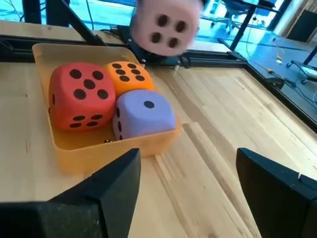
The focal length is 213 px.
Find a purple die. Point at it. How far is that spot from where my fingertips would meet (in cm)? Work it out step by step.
Where the fingertips would meet: at (193, 154), depth ≈ 10.9 cm
Purple die: at (144, 113), depth ≈ 30.9 cm
Ahead = object depth - fingertip depth = 30.9 - 10.9 = 20.0 cm
Right of the fingertips ≈ -5.2 cm
Down from the fingertips ≈ -2.5 cm
Straight-line distance = sqrt(ahead^2 + right^2 + down^2) = sqrt(20.0^2 + (-5.2)^2 + (-2.5)^2) = 20.8 cm
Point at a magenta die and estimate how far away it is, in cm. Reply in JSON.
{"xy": [79, 96], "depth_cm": 29.3}
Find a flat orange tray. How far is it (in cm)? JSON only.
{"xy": [115, 148], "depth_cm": 28.6}
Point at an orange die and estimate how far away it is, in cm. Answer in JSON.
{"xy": [129, 75], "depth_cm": 36.0}
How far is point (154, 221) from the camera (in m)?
0.285
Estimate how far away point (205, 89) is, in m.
0.583
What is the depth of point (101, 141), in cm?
34.9
